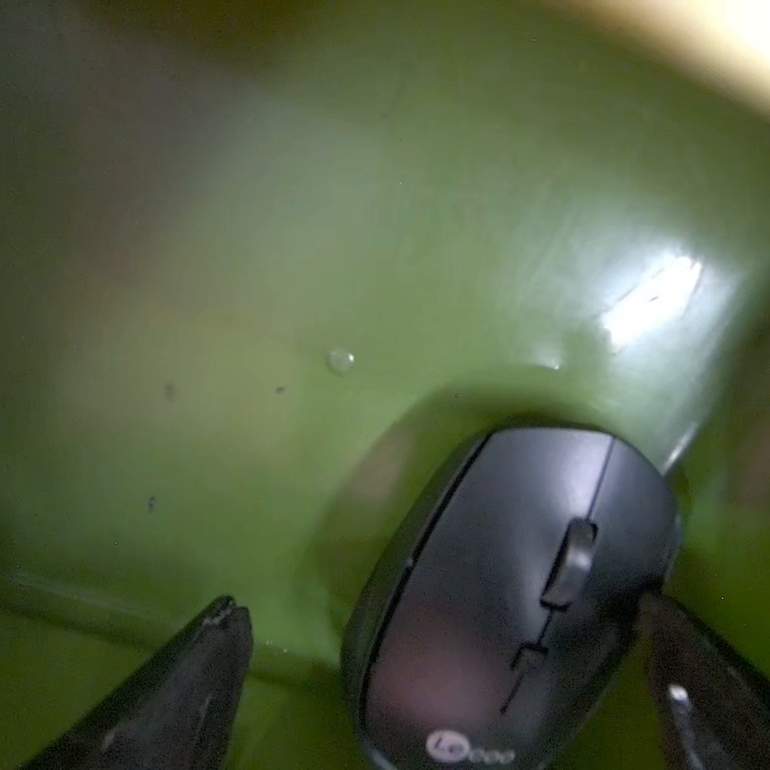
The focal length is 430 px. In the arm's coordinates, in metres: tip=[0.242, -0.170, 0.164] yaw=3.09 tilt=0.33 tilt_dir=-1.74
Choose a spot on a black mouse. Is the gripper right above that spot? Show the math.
Black mouse: at (516, 585)
Spot straight below the gripper: (439, 621)
Gap right in the picture ≈ 0.016 m
Gap up in the picture ≈ 0.010 m
Picture right, in the arm's axes = (cos(yaw), sin(yaw)) = (cos(3.09), sin(3.09)) = (-0.999, 0.052)
Picture up, in the arm's axes = (-sin(yaw), cos(yaw)) = (-0.052, -0.999)
Move = gap right × picture right + gap up × picture up = 0.016 × (-0.999, 0.052) + 0.010 × (-0.052, -0.999) = (-0.017, -0.009) m
New position = tip + move = (0.242, -0.170) + (-0.017, -0.009) = (0.225, -0.179) m
Length of the move = √((-0.017)² + (-0.009)²) = 0.019 m
Lined up (within 0.02 m)? 0.019 < 0.02, so yes
